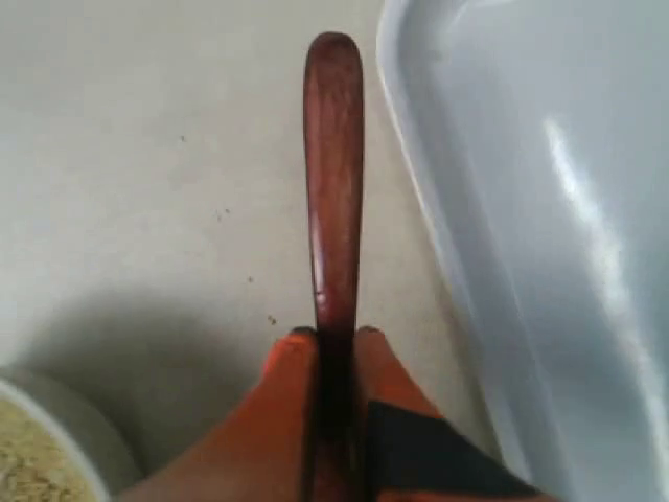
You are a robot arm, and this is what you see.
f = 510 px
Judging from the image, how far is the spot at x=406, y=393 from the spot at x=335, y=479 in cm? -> Roughly 3.2 centimeters in a straight line.
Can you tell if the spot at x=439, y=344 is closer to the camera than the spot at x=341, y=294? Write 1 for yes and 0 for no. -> 0
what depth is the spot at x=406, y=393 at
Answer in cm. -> Depth: 8.7 centimeters.
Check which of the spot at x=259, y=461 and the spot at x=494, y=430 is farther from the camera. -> The spot at x=494, y=430 is farther.
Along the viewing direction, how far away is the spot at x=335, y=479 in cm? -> Roughly 10.6 centimeters from the viewpoint.
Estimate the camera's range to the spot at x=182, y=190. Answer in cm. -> Approximately 17.6 centimeters.
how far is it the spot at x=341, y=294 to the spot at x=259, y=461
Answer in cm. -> Around 3.9 centimeters.
